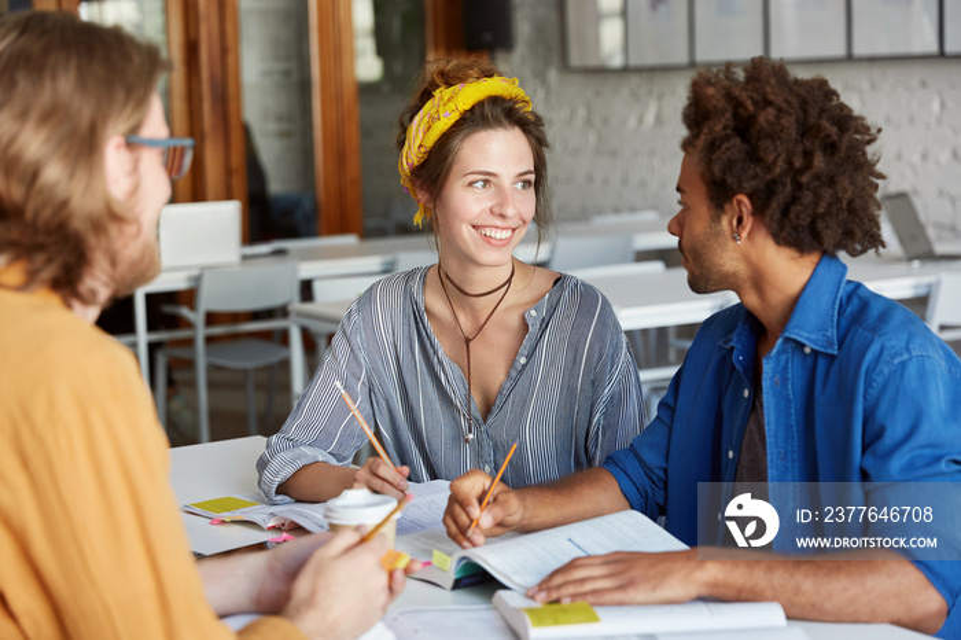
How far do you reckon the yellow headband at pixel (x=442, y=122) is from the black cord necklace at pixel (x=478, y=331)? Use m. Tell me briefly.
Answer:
I get 0.33 metres.
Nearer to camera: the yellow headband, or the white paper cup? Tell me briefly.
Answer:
The white paper cup is nearer.
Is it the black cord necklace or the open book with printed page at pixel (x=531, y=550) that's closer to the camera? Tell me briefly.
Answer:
The open book with printed page, by the look of it.
